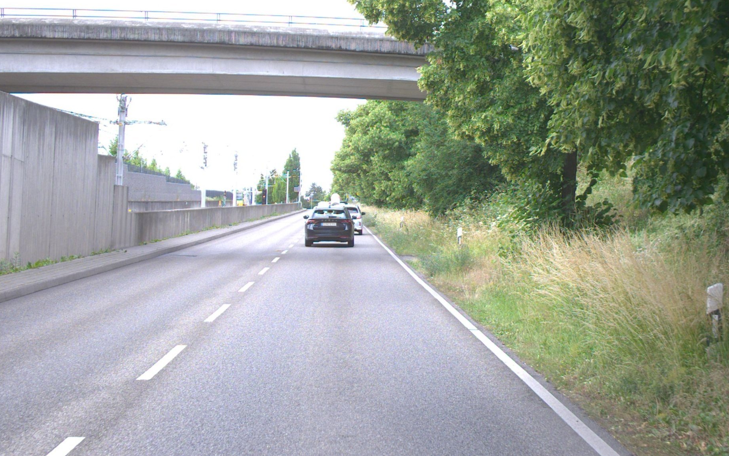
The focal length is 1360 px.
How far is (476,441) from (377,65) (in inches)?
1157

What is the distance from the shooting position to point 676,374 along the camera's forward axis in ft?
34.3

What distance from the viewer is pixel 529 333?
52.8 ft

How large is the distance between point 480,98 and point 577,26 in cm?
1149

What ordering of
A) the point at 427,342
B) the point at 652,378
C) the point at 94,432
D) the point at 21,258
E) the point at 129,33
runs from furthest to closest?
the point at 129,33
the point at 21,258
the point at 427,342
the point at 652,378
the point at 94,432

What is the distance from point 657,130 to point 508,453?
4.29 meters

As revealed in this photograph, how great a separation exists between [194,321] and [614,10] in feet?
29.5

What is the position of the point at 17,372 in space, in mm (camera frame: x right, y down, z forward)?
(-3190, 1319, 12520)

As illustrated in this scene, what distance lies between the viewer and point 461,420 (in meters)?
9.95

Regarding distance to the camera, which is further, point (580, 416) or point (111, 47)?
point (111, 47)

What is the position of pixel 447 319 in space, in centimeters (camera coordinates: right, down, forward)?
(115, 125, 1884)

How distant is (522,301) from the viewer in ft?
63.1

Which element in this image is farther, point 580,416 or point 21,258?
point 21,258

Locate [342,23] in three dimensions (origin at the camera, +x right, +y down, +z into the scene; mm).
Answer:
(-615, -5697, 38206)

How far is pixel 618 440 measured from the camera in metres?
9.16

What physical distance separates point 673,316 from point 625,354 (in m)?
1.49

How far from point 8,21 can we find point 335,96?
10.1 meters

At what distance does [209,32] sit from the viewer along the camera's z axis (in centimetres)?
3726

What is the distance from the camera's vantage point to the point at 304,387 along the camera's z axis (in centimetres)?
1165

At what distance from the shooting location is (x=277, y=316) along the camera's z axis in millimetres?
18996

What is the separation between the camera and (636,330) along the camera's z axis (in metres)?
11.8

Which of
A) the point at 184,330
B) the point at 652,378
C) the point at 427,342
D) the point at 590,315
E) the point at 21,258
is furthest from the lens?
the point at 21,258

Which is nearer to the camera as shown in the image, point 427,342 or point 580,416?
point 580,416
